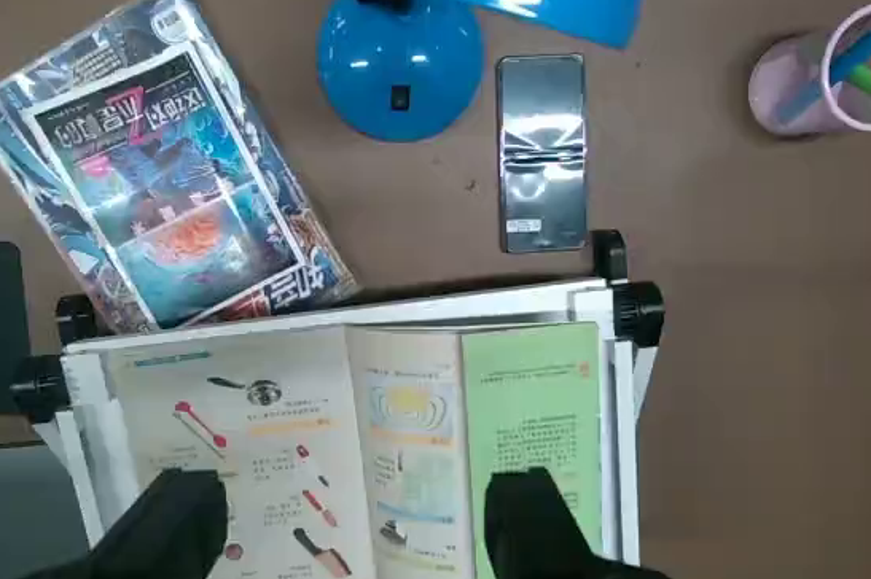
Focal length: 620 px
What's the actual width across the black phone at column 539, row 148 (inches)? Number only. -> 3.0
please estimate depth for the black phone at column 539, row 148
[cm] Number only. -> 53.3
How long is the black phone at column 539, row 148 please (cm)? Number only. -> 16.8
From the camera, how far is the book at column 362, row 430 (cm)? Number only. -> 44.3
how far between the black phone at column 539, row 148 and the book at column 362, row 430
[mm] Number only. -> 283
